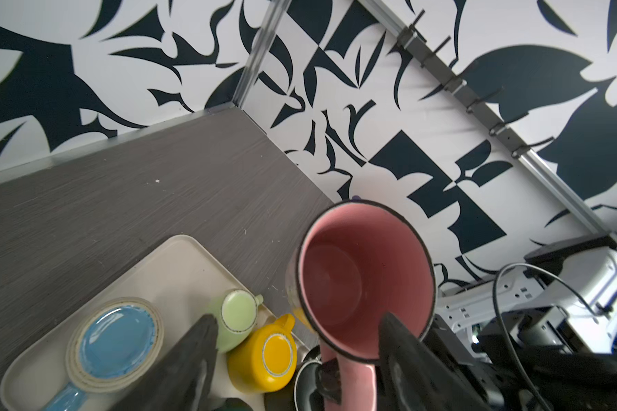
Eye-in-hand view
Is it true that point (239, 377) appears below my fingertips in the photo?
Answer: yep
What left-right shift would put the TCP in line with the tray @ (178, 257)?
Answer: 216 millimetres left
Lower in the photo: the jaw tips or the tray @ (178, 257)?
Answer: the jaw tips
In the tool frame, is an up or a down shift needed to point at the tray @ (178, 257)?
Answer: down
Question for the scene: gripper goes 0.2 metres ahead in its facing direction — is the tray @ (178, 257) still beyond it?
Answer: yep
